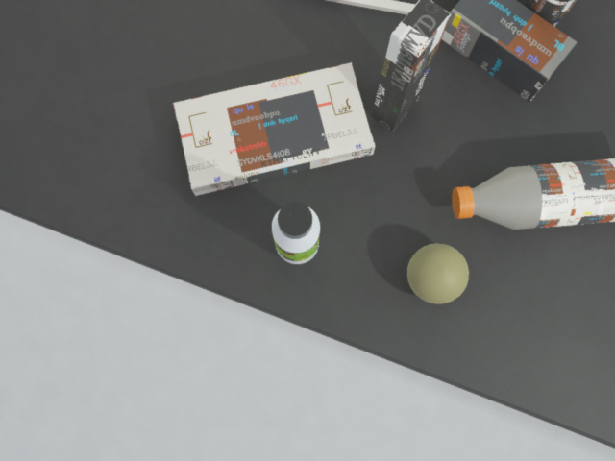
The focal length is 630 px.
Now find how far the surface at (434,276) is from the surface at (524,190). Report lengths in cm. 11.5cm
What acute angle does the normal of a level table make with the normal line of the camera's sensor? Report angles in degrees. 13°
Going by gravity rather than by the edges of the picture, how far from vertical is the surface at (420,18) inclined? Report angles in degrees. 90°
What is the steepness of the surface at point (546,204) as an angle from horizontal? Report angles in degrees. 29°
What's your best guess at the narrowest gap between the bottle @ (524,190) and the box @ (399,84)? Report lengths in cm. 8.8cm
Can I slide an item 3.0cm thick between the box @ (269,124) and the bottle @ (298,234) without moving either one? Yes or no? Yes
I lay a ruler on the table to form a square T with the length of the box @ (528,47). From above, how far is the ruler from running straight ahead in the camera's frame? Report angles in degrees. 39°
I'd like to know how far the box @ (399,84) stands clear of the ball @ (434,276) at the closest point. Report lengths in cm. 12.9cm
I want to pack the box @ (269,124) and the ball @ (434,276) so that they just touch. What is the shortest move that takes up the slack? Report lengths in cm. 11.2cm
